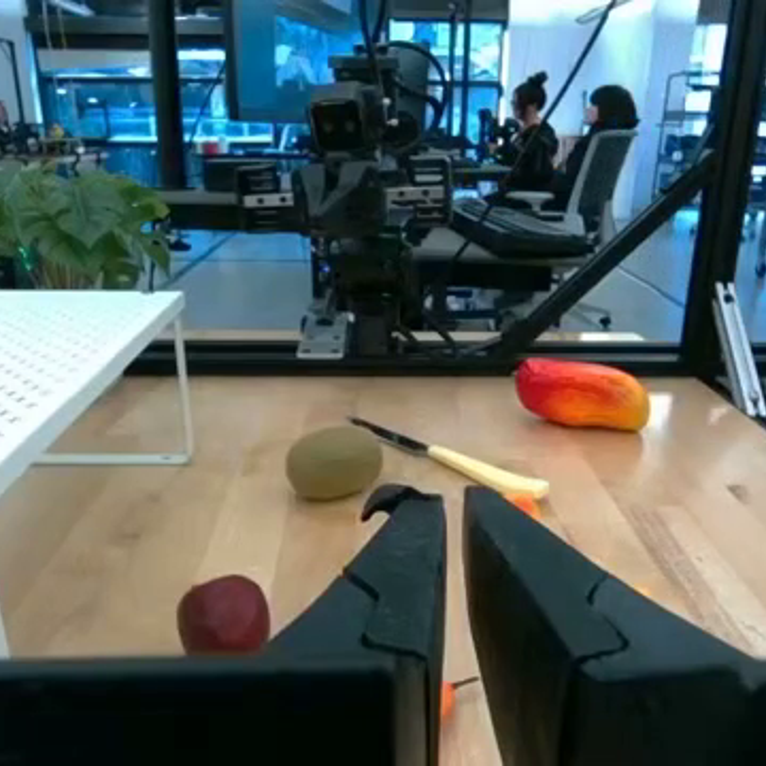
(1) Is the brownish-green oval fruit at 332,464 still farther away than 77 cm along the line the tool tip is pointing? (yes/no)
Solution: no
(2) Sideways move to line up with the brownish-green oval fruit at 332,464, please. I need it in centimetres.
Solution: left by 4.8 cm
